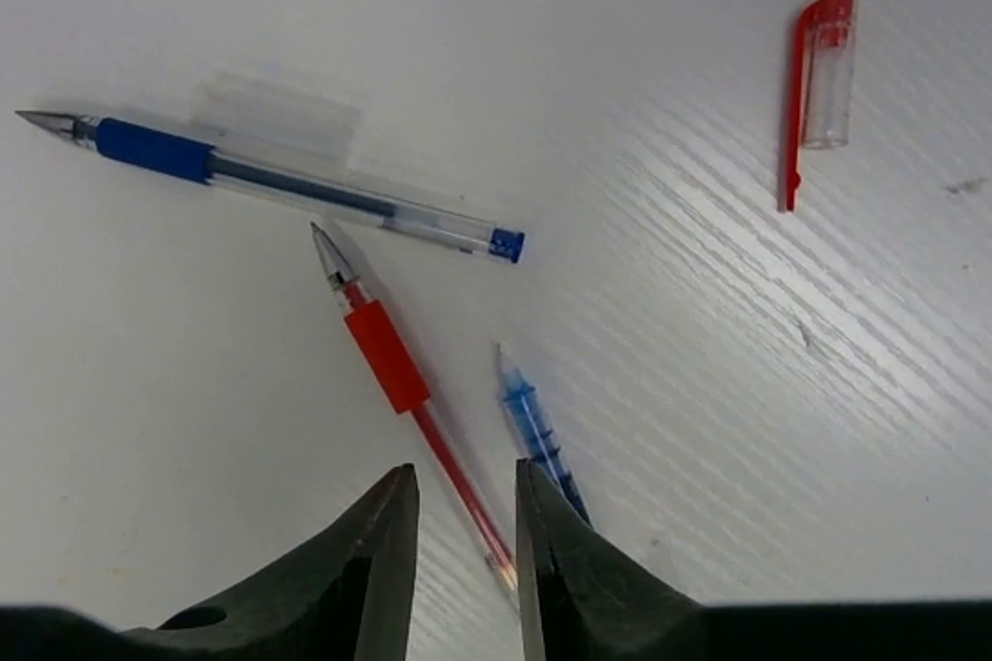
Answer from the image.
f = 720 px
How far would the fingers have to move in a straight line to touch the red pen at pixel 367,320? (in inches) I estimate 2.3 in.
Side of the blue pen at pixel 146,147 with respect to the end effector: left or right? Easy: left.
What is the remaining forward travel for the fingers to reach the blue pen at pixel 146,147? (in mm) 84 mm ahead.
